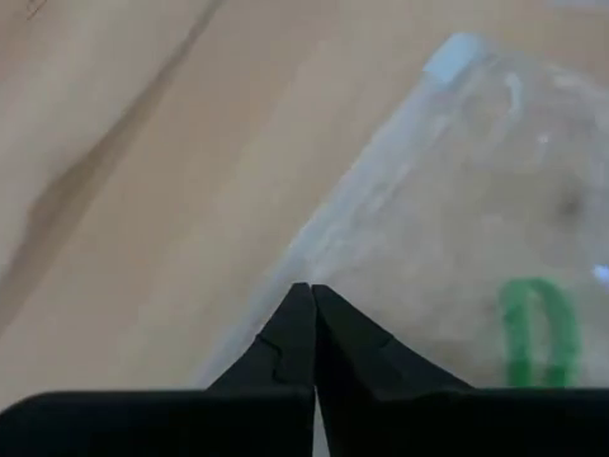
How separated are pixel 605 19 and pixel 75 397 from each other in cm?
17.9

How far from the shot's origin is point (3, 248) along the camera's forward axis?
0.132 meters

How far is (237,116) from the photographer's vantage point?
141mm

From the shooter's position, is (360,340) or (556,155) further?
(556,155)

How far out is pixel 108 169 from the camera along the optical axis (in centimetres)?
13.9

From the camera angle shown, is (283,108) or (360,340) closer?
(360,340)

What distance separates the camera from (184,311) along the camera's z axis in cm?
12.0

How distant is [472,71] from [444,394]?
0.415ft

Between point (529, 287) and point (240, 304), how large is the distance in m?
0.080

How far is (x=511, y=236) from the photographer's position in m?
0.120

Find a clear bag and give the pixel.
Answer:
(499, 229)

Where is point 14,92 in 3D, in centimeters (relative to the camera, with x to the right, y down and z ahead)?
(-11.5, -5.4, 15.4)

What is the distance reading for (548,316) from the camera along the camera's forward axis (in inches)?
4.44

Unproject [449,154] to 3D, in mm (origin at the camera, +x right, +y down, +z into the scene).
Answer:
(44, -23, 130)

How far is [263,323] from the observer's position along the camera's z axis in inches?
4.63

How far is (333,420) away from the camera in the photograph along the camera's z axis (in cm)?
7.8

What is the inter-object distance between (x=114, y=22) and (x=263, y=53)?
66 mm

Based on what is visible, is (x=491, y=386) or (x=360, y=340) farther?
(x=491, y=386)
